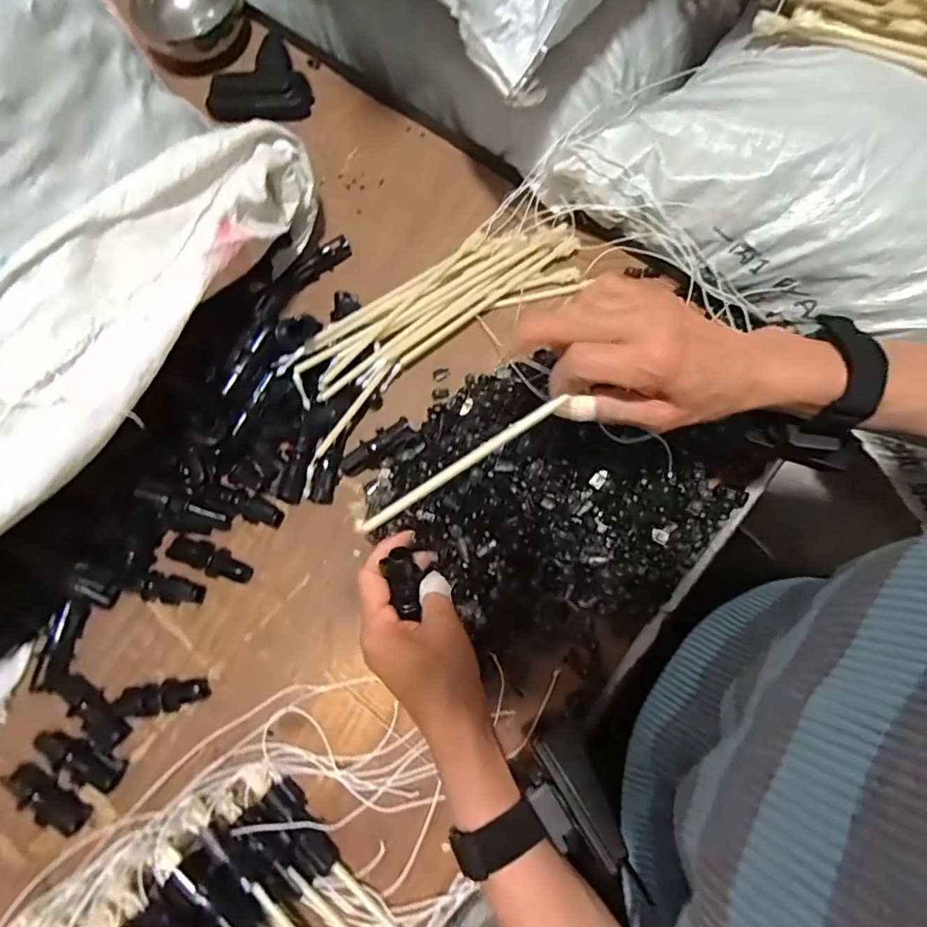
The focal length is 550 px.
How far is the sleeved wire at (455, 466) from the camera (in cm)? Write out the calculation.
Edges: (357, 532), (567, 396)
Real size ≈ 15.5 cm
Size in the image = √((567 - 357)² + (532 - 396)²) = 250 px
Distance from the camera = focal length × real size / size in the image = 550 × 15.5 / 250 = 34.1 cm
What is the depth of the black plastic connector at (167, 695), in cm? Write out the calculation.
Edges: (113, 708), (210, 686)
Real size ≈ 7.5 cm
Size in the image = √((210 - 113)² + (708 - 686)²) = 99 px
Distance from the camera = focal length × real size / size in the image = 550 × 7.5 / 99 = 41.7 cm
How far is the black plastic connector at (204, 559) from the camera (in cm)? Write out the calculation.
Edges: (172, 541), (252, 578)
Real size ≈ 7.2 cm
Size in the image = √((252 - 172)² + (578 - 541)²) = 88 px
Distance from the camera = focal length × real size / size in the image = 550 × 7.2 / 88 = 45.0 cm
